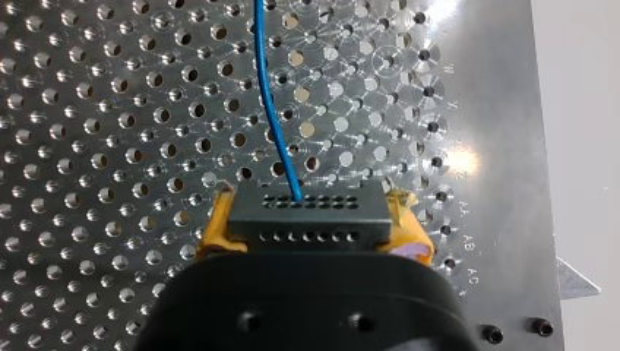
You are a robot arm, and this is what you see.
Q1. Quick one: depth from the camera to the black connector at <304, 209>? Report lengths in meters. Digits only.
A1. 0.115

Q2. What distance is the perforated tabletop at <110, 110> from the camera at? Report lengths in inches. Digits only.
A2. 10.1

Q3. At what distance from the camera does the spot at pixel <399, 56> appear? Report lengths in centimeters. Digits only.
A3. 25.4

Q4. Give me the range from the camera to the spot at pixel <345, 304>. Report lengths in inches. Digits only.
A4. 3.0

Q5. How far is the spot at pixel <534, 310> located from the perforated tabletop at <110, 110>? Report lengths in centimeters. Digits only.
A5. 28.1

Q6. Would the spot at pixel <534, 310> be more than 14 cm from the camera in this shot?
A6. Yes.

